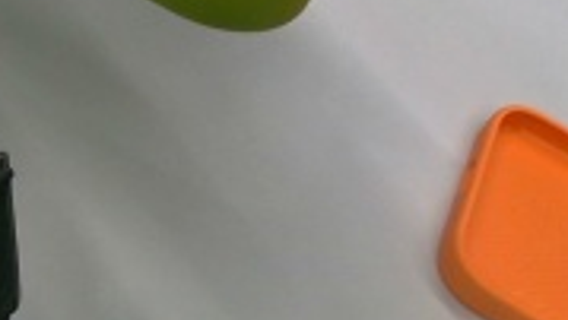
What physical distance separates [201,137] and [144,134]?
0.016m

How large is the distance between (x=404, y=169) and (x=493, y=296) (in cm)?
4.5

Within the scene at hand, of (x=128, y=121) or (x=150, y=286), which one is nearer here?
(x=150, y=286)

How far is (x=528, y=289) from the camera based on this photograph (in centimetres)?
19.4

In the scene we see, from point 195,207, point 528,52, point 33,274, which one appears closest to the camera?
point 33,274

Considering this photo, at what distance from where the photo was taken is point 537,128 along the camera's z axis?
0.226m

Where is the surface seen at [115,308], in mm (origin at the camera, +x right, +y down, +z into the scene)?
(-38, 34, 158)

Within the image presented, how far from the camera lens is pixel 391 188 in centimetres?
20.0

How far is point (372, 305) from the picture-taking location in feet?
0.585

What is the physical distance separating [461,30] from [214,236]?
0.423 ft

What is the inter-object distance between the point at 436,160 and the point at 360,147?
25 mm

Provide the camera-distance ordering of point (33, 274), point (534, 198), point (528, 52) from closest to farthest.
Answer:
point (33, 274), point (534, 198), point (528, 52)

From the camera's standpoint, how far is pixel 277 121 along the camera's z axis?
20.1 centimetres

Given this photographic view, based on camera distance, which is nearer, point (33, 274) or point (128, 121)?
point (33, 274)

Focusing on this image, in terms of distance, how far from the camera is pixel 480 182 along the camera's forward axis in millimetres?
210

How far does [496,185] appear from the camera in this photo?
0.212 meters

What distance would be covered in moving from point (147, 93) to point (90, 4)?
0.119ft

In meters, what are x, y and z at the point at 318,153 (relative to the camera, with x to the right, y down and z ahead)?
(0.010, -0.002, 0.199)

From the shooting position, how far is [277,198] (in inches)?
7.37

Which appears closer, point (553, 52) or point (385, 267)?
point (385, 267)

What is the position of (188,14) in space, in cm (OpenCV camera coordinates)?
(-1.3, -2.1, 9.7)

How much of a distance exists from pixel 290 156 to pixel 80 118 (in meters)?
0.058

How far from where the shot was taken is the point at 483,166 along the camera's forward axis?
0.206 m
